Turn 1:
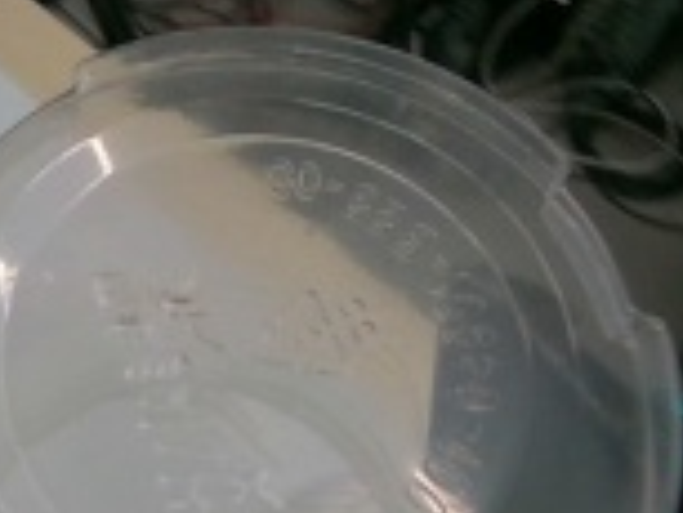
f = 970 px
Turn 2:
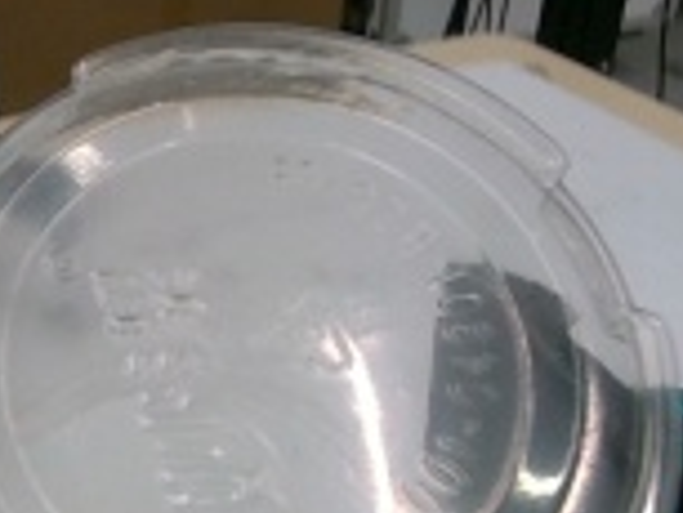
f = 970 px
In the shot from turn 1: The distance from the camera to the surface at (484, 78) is 1.67 metres.
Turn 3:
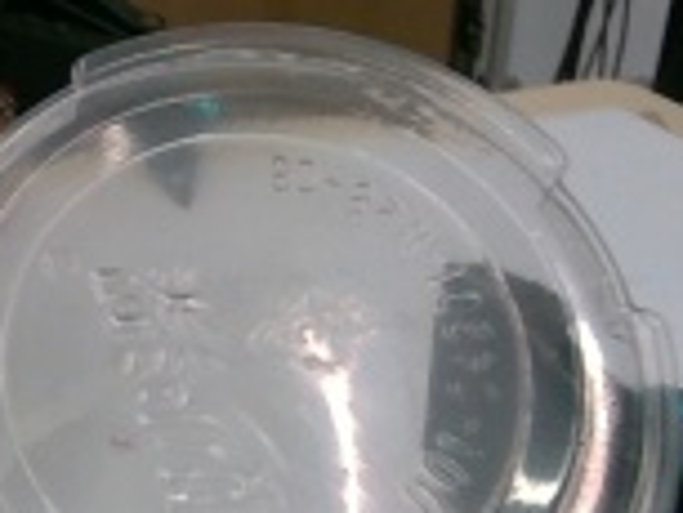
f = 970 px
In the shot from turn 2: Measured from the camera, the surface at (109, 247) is 0.08 metres away.
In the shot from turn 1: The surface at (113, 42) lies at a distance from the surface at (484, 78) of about 0.60 metres.
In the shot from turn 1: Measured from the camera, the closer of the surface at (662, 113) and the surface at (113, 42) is the surface at (113, 42).
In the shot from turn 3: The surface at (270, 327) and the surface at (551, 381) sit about 0.02 metres from each other.
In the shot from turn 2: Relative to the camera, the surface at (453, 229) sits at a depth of 0.09 metres.
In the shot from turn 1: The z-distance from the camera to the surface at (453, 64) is 1.66 metres.
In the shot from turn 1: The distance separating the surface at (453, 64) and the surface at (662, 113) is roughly 0.34 metres.
